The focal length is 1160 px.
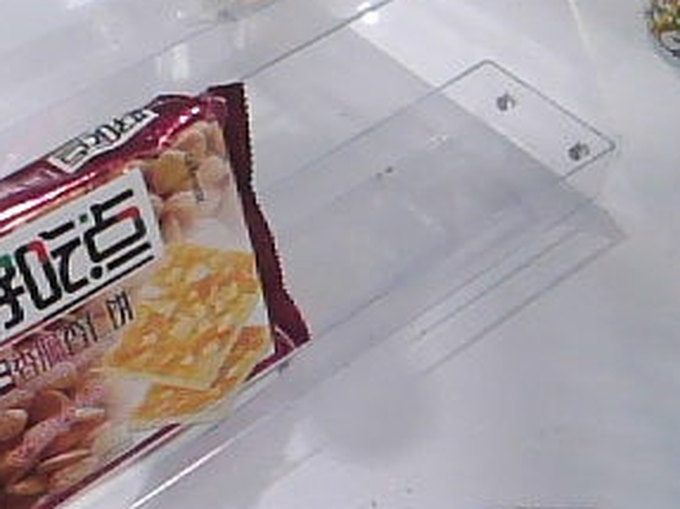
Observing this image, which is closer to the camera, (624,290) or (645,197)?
(624,290)

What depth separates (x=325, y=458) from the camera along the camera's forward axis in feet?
1.47

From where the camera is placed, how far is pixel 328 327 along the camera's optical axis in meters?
0.49

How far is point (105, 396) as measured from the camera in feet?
1.30

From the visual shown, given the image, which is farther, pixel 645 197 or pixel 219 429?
pixel 645 197

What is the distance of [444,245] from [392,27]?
0.16 m

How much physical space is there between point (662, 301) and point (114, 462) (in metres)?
0.24

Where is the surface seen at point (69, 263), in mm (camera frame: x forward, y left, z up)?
(368, 87, -3)

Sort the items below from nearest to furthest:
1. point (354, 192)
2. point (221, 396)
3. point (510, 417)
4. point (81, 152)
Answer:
point (81, 152)
point (221, 396)
point (510, 417)
point (354, 192)

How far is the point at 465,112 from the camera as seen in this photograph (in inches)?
23.11

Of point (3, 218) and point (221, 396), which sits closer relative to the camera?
point (3, 218)

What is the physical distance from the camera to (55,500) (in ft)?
1.32

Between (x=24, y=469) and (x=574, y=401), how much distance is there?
21.8cm

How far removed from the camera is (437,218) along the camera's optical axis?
1.761ft

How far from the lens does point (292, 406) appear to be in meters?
0.46

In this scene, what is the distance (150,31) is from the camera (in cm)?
62.0

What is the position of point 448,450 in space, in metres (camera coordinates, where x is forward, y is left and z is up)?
(0.454, -0.042, -0.076)

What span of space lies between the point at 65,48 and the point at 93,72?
1.02 inches

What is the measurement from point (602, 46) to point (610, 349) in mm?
200

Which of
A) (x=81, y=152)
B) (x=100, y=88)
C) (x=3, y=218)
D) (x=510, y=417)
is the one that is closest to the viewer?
(x=3, y=218)

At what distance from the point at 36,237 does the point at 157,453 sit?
0.12 meters

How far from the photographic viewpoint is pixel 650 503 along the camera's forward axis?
444 mm

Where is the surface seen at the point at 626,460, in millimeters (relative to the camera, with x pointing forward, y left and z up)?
(456, -109, -79)
